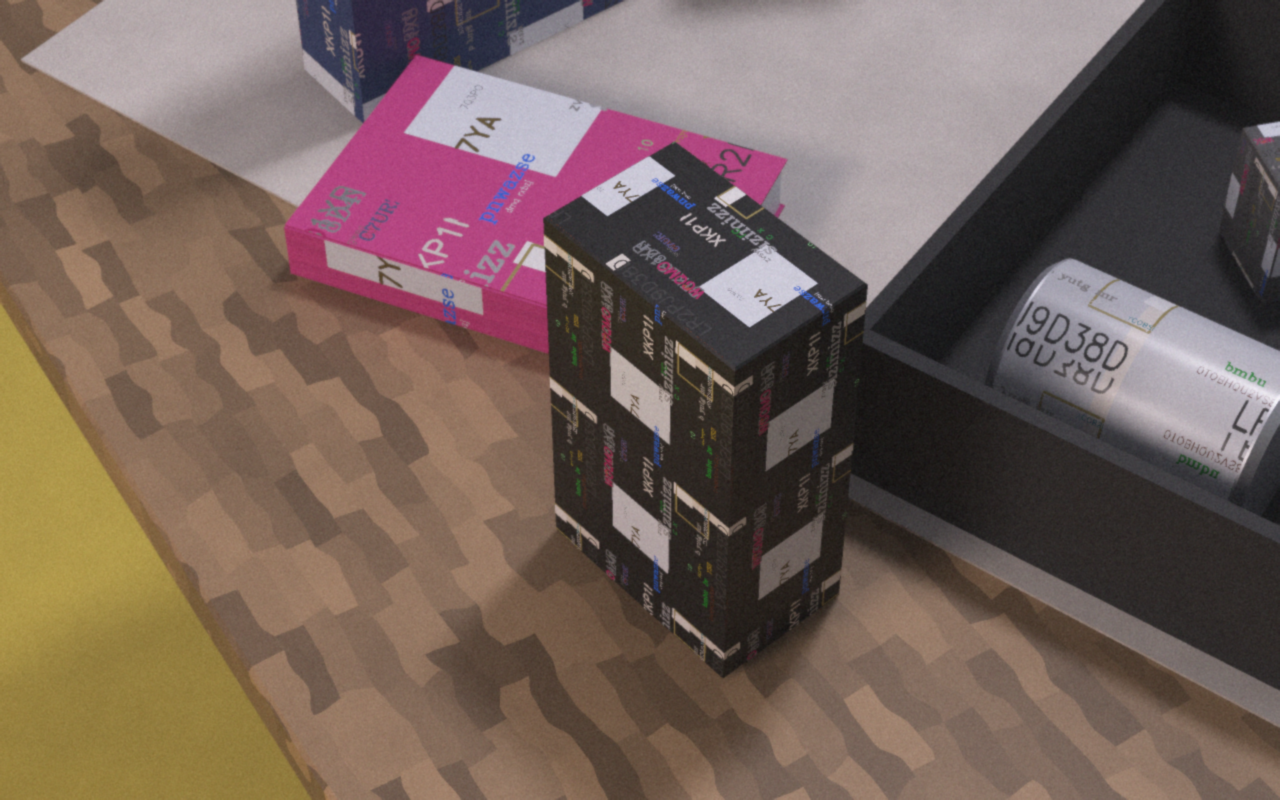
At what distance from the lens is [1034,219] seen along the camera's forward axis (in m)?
1.043

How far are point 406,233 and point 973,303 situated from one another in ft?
0.791

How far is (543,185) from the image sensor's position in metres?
1.053

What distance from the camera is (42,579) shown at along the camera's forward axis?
1.817 meters

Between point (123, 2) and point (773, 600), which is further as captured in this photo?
point (123, 2)

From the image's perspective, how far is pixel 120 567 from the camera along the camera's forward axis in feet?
5.985

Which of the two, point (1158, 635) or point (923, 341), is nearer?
point (1158, 635)

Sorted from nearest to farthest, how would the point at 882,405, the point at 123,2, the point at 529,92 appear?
the point at 882,405 → the point at 529,92 → the point at 123,2

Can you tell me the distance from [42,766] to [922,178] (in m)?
0.888

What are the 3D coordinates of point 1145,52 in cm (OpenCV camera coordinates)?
(22.3, -15.3, 107.4)

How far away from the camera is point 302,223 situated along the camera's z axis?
1.037m

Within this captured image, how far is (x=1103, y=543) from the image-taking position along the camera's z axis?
912 mm

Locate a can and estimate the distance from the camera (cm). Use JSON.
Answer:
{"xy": [1146, 380], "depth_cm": 91.5}

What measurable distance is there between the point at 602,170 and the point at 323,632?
0.832 feet

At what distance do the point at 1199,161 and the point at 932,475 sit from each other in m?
0.248

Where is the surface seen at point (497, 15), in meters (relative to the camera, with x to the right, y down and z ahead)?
(-0.066, -0.179, 1.134)

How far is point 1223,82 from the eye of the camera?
3.686ft

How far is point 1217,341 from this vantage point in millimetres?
921
